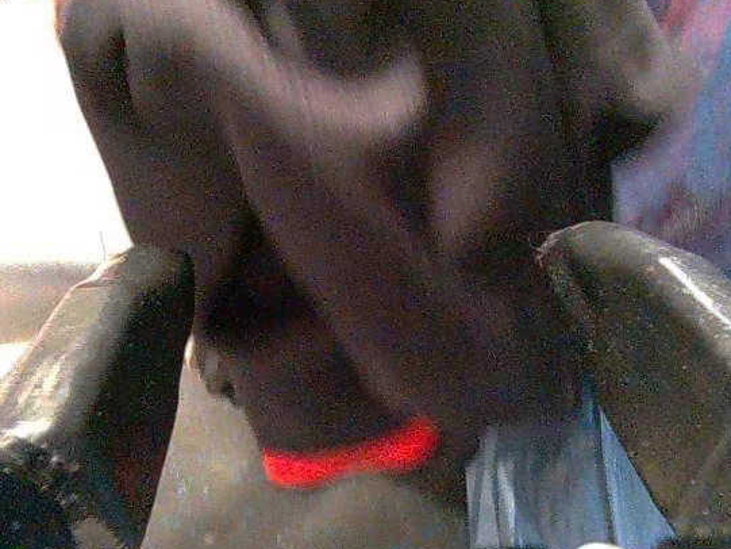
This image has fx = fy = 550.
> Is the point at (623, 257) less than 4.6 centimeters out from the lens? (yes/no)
No
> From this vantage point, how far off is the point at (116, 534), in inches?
2.5 inches
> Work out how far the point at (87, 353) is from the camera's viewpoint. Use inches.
2.3 inches
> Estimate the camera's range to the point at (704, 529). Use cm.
6.8 centimeters
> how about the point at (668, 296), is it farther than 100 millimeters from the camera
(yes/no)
No
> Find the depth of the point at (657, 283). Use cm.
7.2 centimeters
